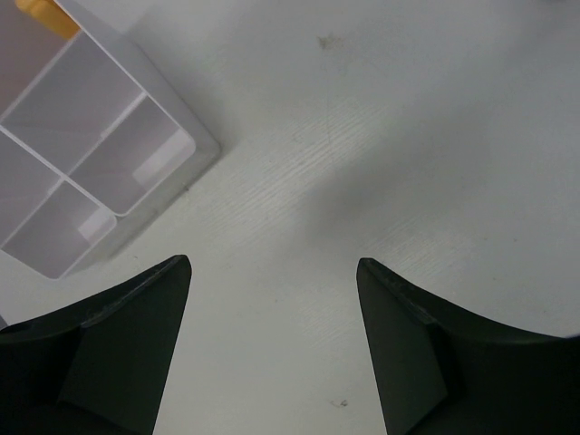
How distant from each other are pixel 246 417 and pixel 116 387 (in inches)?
13.75

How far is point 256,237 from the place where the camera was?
355mm

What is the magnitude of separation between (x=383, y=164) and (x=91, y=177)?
256mm

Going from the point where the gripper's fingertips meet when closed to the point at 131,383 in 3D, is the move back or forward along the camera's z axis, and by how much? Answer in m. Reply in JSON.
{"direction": "back", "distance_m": 0.053}

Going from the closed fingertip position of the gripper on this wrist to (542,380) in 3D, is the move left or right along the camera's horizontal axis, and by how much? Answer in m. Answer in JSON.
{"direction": "right", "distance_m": 0.040}

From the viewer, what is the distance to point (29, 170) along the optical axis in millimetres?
320

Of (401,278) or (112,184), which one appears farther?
(112,184)

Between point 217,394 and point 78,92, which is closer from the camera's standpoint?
point 78,92

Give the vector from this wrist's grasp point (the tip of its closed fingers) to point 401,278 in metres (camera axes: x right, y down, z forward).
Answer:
(0.043, 0.001, -0.034)

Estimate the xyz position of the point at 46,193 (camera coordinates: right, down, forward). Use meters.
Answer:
(-0.255, -0.032, 0.374)

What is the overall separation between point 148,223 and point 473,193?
319 mm

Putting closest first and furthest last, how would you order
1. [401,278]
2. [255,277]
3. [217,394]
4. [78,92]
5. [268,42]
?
[401,278] < [78,92] < [268,42] < [255,277] < [217,394]

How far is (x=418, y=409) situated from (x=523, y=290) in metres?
0.30

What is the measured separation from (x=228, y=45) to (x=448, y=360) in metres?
0.34

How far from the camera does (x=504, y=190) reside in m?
0.31

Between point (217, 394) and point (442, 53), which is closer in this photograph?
point (442, 53)

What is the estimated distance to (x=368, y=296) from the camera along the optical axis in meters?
0.13

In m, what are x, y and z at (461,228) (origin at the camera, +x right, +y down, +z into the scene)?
(0.161, 0.005, 0.323)

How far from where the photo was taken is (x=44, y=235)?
328mm

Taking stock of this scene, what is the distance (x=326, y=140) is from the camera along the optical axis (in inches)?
12.96

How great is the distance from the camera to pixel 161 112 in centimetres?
29.3

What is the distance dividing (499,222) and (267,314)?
0.24m

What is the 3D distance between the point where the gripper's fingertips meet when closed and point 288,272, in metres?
0.21

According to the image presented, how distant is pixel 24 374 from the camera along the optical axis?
57mm

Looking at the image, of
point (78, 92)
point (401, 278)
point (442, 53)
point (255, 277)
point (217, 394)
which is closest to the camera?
point (401, 278)

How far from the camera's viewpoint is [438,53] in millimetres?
303

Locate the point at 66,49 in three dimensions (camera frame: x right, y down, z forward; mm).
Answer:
(-149, -118, 238)
